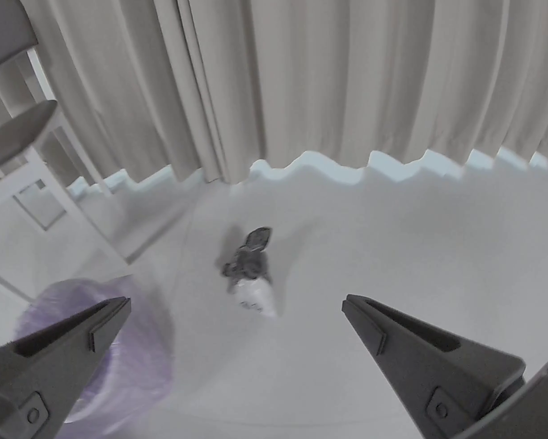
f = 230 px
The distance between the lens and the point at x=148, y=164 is 75.8 cm.
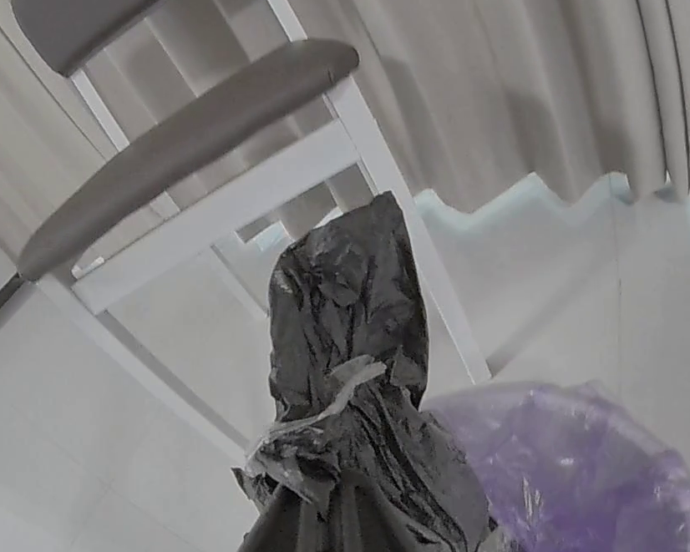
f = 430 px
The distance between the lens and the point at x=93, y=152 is 124.5 cm.
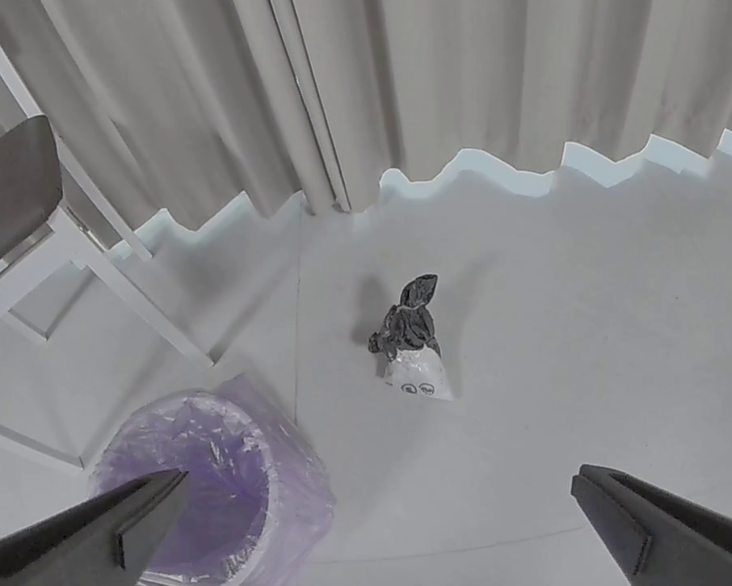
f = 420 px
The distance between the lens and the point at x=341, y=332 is 73.8 cm.
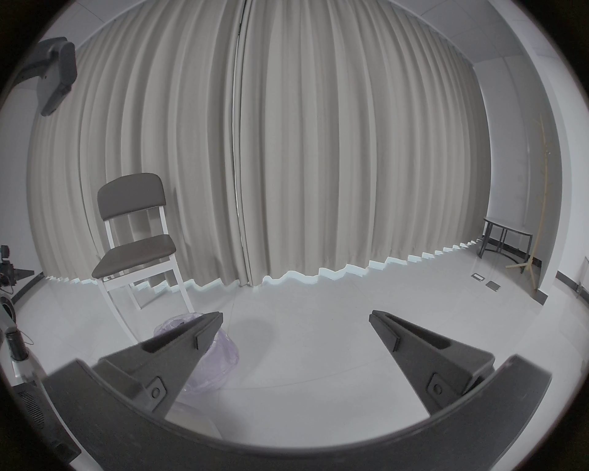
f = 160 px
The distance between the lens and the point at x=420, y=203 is 109.3 cm.
